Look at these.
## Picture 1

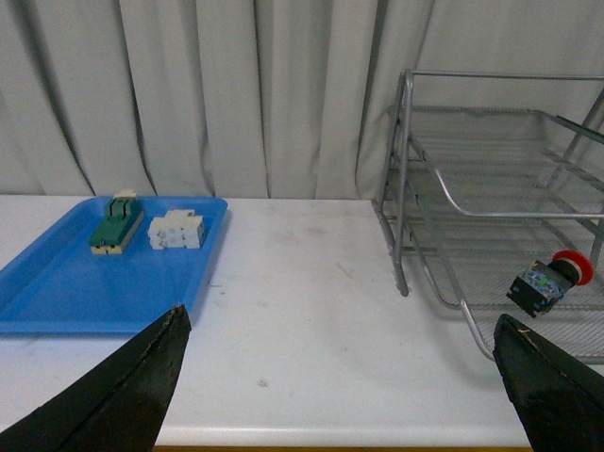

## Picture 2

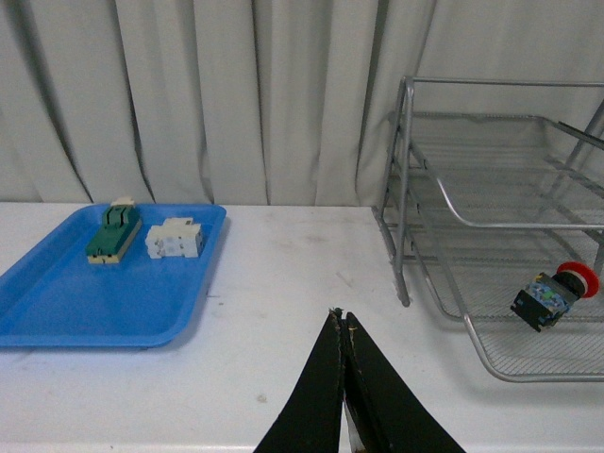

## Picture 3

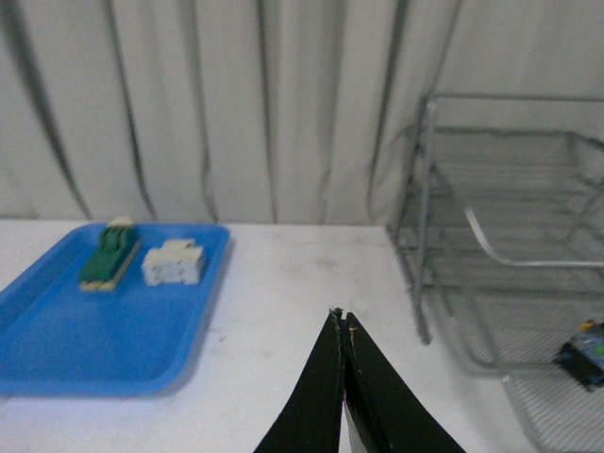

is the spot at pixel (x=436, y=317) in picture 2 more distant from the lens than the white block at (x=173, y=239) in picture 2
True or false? false
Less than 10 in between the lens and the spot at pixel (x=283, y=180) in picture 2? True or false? false
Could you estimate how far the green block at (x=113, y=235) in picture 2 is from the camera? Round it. 23 in from the camera.
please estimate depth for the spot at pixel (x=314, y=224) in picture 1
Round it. That's 26 in.
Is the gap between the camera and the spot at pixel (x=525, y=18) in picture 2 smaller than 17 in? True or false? false
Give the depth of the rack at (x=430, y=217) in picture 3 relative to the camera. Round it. Maybe 18 in.
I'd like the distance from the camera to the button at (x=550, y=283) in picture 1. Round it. Estimated at 14 in.
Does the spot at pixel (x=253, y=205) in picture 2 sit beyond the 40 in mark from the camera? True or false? false
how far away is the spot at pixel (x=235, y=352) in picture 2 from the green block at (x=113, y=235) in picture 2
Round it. I get 11 in.
